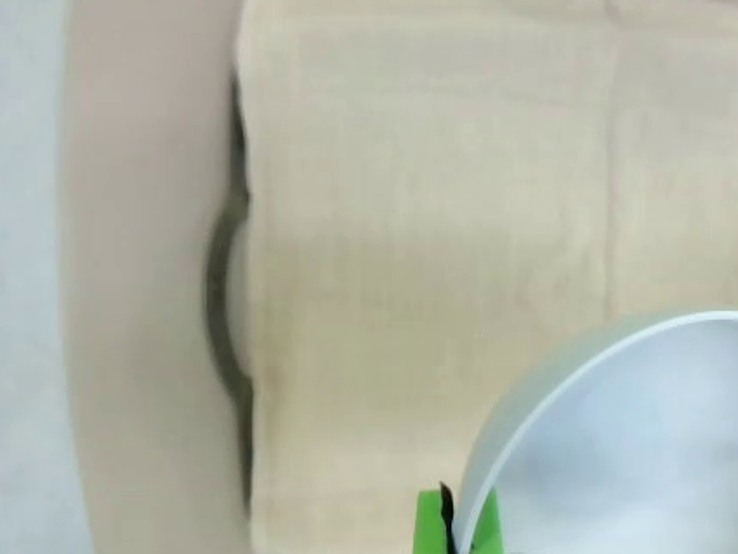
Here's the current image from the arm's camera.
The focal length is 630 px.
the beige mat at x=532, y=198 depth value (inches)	13.4
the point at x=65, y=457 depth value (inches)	13.1
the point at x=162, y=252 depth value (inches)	12.9
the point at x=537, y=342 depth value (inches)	13.7
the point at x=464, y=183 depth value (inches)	13.2
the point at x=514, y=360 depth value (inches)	13.7
